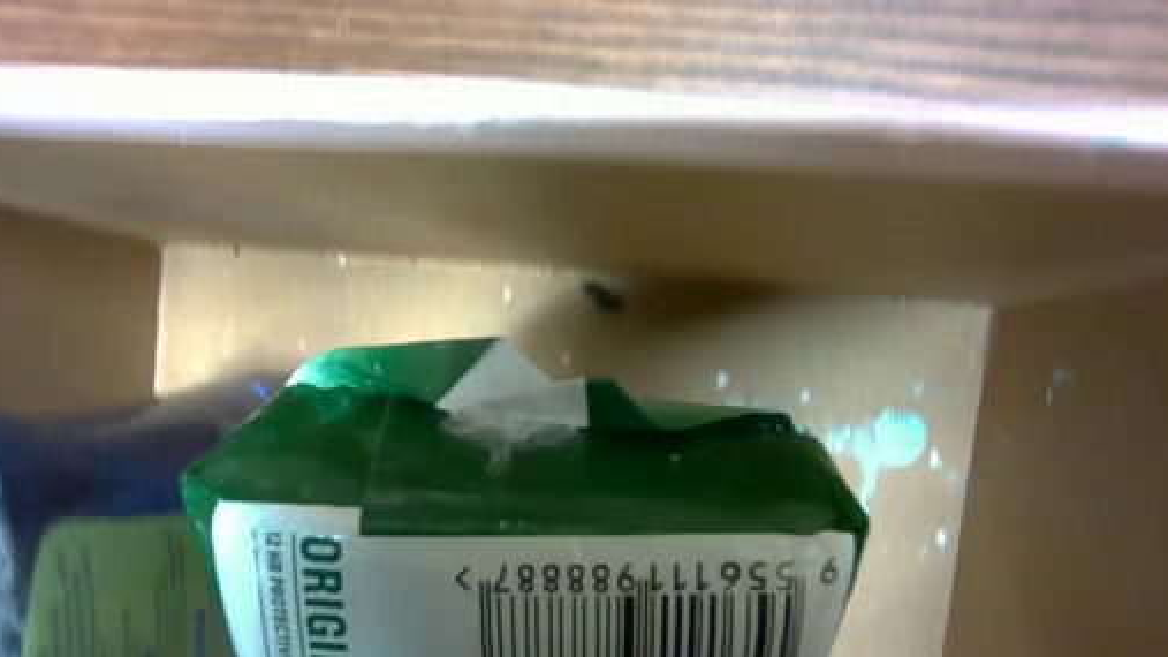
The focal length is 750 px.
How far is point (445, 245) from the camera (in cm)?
13.8
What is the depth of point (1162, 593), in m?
0.093
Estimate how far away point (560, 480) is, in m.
0.062
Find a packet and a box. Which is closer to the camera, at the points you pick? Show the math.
Packet: at (540, 561), depth ~ 5.8 cm
Box: at (994, 353), depth ~ 14.1 cm
Depths: 5.8 < 14.1
Closer: packet
